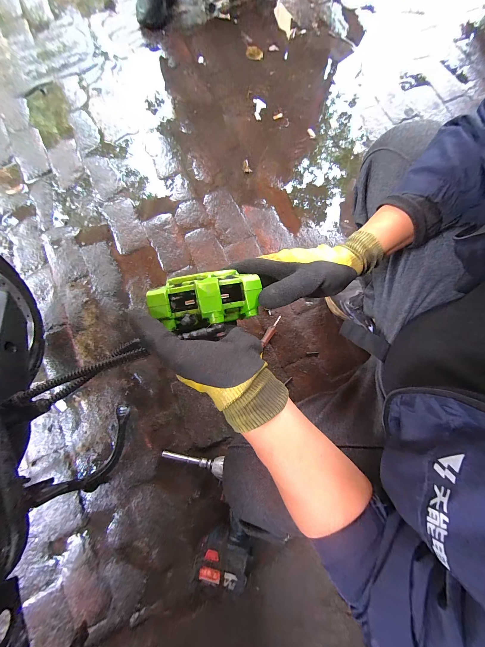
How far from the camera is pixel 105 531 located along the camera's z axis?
57.8cm

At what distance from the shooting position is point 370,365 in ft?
1.446

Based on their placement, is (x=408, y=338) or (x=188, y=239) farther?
(x=188, y=239)

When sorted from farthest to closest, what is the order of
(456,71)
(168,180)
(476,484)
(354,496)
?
1. (456,71)
2. (168,180)
3. (354,496)
4. (476,484)

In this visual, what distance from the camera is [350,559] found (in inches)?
8.45

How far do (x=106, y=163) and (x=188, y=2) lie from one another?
791 millimetres

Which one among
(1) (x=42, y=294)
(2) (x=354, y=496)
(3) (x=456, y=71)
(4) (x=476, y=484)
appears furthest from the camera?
(3) (x=456, y=71)

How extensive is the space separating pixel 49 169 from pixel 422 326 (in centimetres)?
111.8

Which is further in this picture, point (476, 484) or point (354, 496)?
point (354, 496)

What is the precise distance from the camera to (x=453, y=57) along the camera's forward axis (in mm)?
858

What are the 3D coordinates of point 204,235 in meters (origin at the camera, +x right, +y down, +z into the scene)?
(-0.118, -0.275, 0.736)

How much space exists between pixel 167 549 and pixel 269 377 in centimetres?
62.1

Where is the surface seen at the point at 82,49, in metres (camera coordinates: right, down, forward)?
(-0.603, -1.033, 0.891)

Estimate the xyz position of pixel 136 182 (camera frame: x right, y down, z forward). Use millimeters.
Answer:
(-346, -459, 771)

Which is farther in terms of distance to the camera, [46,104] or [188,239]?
[46,104]

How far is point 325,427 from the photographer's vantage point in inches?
12.54

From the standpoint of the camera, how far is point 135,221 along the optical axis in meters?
0.746

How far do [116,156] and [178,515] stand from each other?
109.2 cm

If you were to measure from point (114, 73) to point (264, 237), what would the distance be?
0.863m

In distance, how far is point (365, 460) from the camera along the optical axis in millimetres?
296

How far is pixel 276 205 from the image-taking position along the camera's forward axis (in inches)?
29.98

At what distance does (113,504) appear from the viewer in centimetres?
58.5

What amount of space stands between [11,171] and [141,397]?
0.862m
